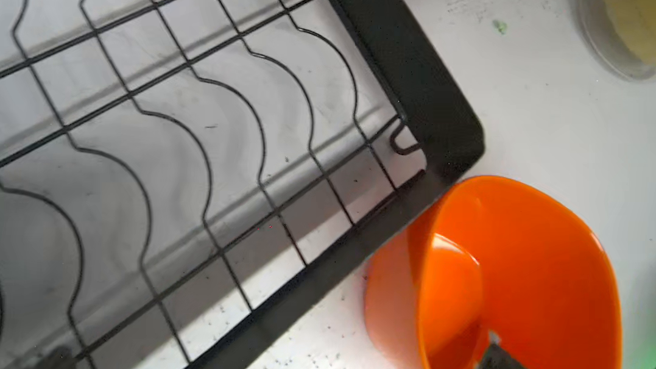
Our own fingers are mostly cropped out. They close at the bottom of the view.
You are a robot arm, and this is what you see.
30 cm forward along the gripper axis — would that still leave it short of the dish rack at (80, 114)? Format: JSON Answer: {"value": false}
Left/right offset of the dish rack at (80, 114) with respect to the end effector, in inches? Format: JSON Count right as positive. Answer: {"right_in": -3.8}
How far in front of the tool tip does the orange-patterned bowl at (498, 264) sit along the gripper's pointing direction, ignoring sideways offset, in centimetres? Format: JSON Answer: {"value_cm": 13.4}
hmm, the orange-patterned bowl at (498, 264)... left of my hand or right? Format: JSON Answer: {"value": "right"}
